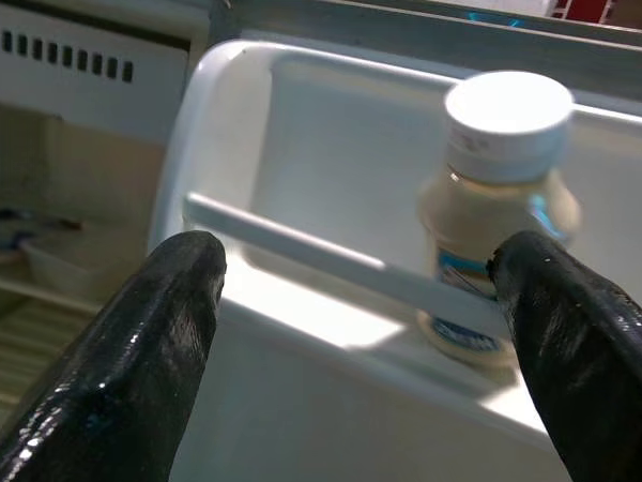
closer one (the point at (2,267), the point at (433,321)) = point at (433,321)
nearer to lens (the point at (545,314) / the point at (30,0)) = point at (545,314)
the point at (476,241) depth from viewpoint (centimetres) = 13.3
